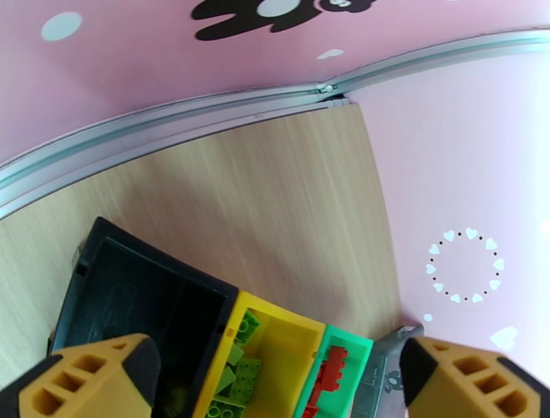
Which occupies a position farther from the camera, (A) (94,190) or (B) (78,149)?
(B) (78,149)

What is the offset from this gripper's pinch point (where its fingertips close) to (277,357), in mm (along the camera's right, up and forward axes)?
(-2, -111, 203)

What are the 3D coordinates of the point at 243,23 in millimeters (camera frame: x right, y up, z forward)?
(-24, 138, 174)

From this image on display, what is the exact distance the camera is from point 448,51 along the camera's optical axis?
31.9 cm

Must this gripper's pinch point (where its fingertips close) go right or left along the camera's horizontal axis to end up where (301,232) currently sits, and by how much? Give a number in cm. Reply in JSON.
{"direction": "right", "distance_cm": 2.9}

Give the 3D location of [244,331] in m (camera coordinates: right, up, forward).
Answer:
(-0.034, -0.122, 0.282)

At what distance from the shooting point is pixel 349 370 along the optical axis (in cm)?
34.5

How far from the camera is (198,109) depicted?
33.3 cm

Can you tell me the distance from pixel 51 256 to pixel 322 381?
34.1 cm

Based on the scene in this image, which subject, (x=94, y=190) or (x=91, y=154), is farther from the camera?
(x=91, y=154)

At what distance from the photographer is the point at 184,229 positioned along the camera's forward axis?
10.68 inches

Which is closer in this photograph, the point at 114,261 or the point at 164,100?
the point at 114,261

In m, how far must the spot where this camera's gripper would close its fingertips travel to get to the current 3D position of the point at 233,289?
0.128

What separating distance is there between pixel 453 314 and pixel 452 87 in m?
0.451

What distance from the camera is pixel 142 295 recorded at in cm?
23.5

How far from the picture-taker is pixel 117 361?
6.7 centimetres

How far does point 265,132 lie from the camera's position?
13.55 inches

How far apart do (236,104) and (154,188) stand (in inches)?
7.25

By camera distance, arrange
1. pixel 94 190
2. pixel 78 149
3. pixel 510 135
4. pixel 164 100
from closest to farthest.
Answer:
1. pixel 94 190
2. pixel 78 149
3. pixel 164 100
4. pixel 510 135

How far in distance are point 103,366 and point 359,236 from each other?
17.73 inches

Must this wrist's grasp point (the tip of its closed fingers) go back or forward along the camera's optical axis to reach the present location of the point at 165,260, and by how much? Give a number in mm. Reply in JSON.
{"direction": "forward", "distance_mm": 88}

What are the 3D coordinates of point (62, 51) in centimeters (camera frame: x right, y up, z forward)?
(-11.8, 8.9, 10.1)

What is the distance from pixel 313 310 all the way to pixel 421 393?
329 millimetres

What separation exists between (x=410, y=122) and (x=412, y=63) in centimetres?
10.7

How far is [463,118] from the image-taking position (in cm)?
37.2

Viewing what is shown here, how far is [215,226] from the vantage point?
29.5 cm

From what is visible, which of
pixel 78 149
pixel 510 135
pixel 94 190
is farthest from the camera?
pixel 510 135
